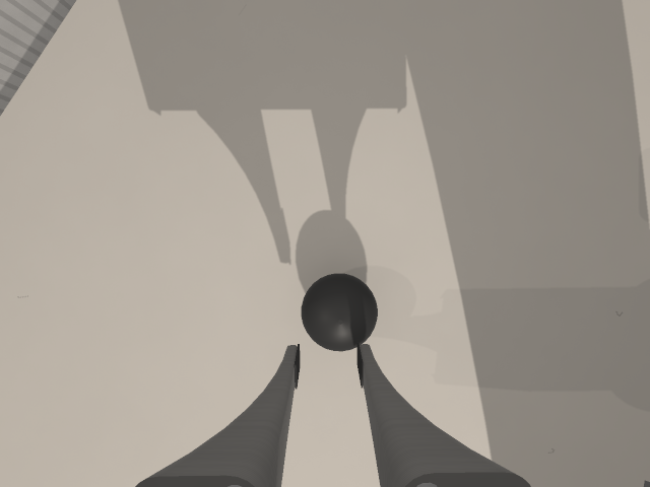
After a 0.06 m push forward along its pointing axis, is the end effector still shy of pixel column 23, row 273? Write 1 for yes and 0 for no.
0

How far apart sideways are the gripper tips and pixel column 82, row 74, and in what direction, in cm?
Probably 12.8 cm left.

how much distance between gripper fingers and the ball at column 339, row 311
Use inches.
About 0.8 in straight-line.

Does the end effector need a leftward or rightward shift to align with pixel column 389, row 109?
The answer is right.

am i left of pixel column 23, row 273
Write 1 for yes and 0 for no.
0

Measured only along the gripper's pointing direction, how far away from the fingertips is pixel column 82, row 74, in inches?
Roughly 2.1 in.

